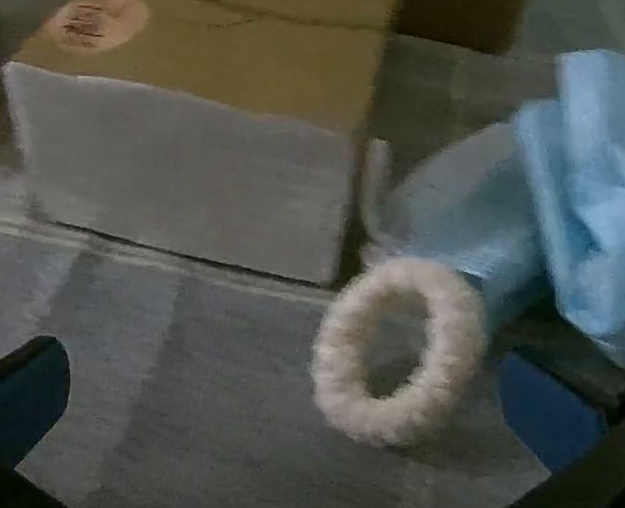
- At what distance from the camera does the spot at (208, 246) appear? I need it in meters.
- Roughly 0.197 m.
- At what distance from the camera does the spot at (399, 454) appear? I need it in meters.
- Roughly 0.169 m.
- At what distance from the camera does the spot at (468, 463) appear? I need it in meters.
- Roughly 0.168 m.
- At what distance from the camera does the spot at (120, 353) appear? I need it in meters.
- Roughly 0.181 m.
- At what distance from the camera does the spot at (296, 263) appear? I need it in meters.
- Roughly 0.193 m.
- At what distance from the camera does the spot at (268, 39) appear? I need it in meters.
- Roughly 0.178 m.
